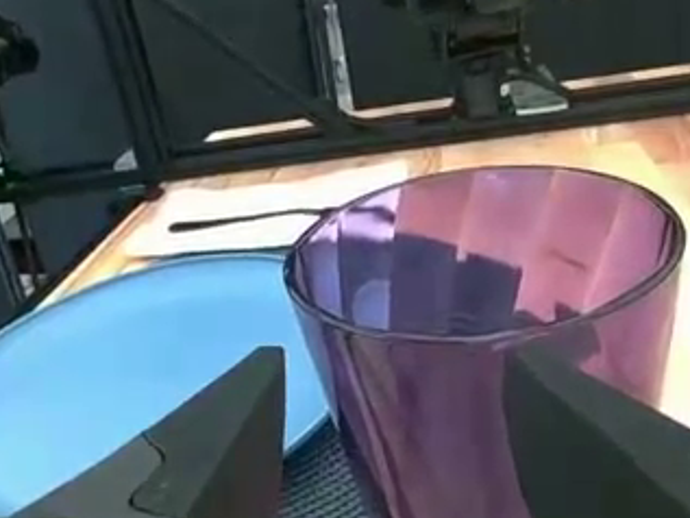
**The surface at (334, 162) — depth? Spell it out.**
Twenty-nine inches.

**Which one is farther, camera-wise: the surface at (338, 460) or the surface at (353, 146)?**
The surface at (353, 146).

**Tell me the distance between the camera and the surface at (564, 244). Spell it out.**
Eight inches.

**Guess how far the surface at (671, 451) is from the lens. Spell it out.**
Three inches.

